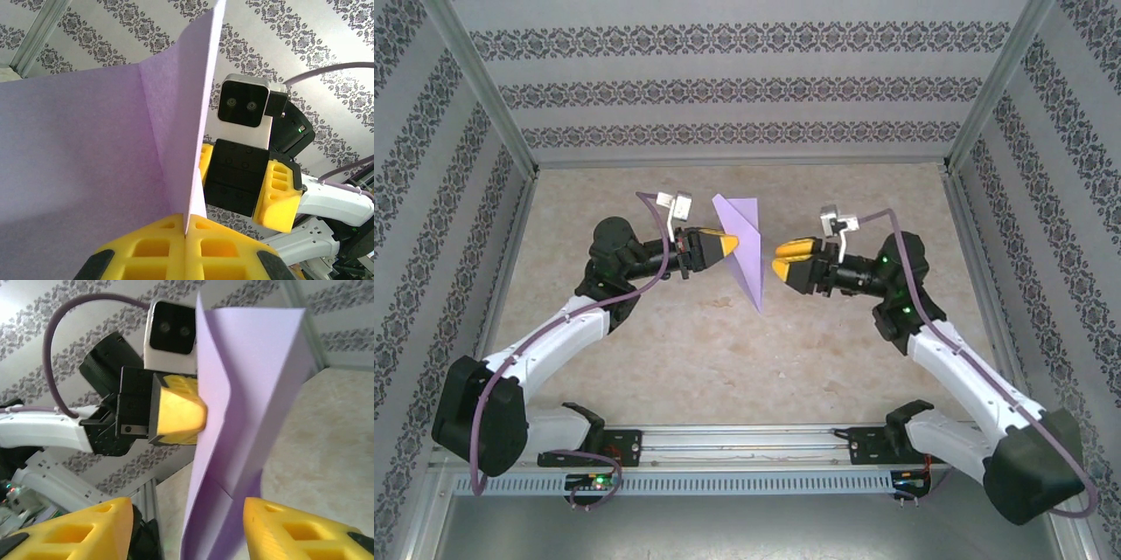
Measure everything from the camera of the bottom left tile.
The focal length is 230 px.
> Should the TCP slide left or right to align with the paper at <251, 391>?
Should be right.
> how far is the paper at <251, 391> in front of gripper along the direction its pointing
4.1 centimetres along the approach axis.
